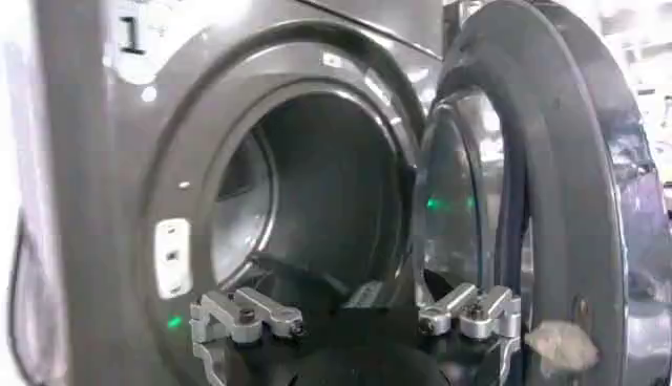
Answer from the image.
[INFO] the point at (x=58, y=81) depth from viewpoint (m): 0.313
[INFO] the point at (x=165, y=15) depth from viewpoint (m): 0.360
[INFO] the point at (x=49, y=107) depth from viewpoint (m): 0.312
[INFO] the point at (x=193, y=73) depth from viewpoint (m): 0.383
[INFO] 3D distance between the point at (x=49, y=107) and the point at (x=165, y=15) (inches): 5.7
